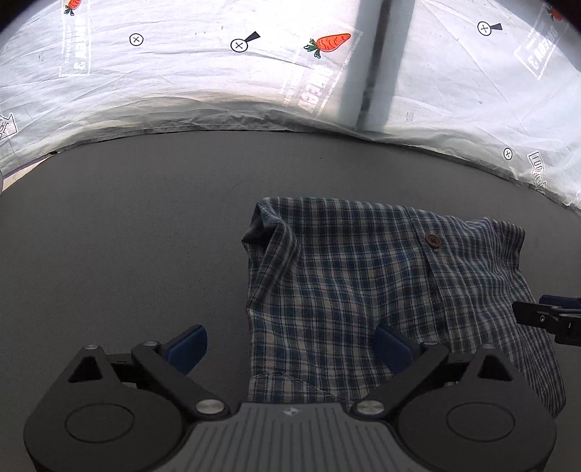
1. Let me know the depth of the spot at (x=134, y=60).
316 millimeters
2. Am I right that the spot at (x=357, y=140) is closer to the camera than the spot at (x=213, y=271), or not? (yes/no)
No
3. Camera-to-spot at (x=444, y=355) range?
78 millimeters
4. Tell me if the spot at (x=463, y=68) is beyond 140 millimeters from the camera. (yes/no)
Yes
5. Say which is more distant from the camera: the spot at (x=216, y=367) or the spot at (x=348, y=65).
The spot at (x=348, y=65)
